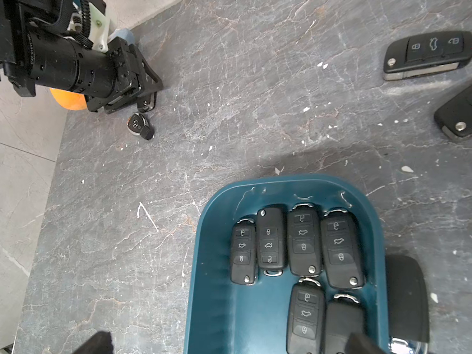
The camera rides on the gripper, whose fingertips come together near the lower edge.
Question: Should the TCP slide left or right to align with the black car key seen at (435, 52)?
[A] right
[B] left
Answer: A

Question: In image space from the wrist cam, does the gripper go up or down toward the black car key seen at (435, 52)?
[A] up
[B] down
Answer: A

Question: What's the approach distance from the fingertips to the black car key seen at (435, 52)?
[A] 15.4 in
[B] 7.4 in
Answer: B

